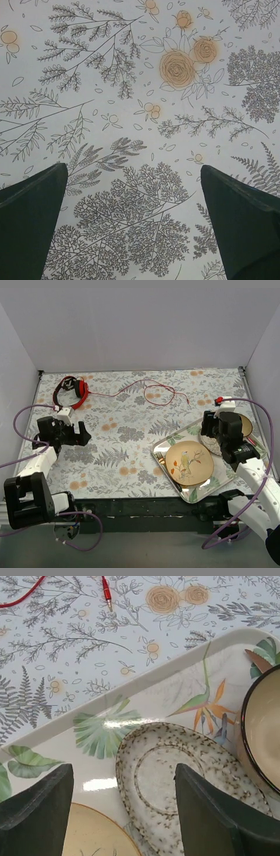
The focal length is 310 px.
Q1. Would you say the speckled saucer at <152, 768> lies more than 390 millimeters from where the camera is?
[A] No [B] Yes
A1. A

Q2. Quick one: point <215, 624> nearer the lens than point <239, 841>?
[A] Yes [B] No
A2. B

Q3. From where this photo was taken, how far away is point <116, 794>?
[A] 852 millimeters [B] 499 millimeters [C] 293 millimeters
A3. C

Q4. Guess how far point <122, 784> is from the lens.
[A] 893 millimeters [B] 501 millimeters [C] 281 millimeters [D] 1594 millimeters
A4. C

